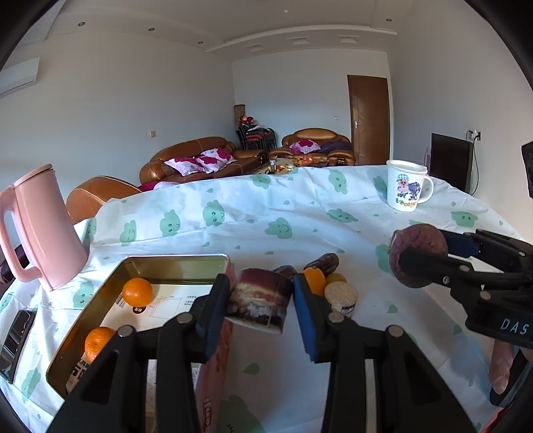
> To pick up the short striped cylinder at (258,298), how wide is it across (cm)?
3.1 centimeters
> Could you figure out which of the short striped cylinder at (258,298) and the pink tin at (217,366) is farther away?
the pink tin
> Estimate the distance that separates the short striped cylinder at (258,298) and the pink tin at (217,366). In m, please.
0.077 meters
